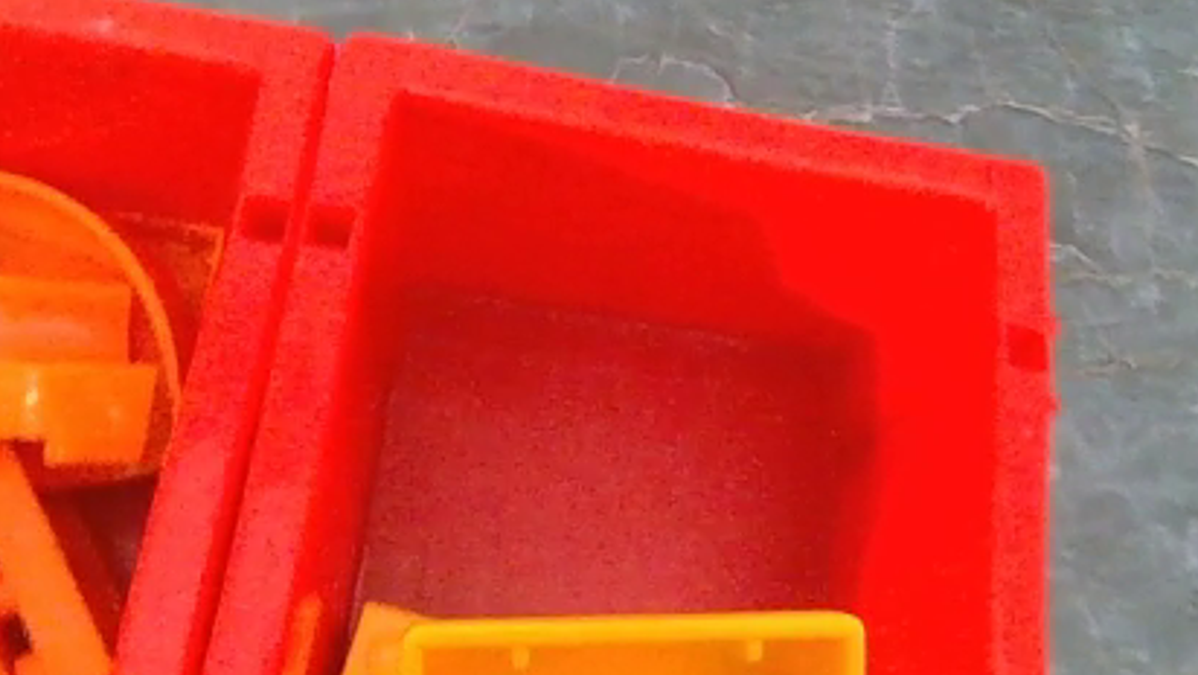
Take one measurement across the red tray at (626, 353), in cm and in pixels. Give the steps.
Real size: about 11.8 cm
Edges: (256, 441), (1044, 451)
Apparent size = sqrt((1044 - 256)^2 + (451 - 441)^2) = 788 px
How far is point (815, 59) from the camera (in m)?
0.290
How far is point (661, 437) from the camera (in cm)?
24.8
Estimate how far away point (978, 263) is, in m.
0.193
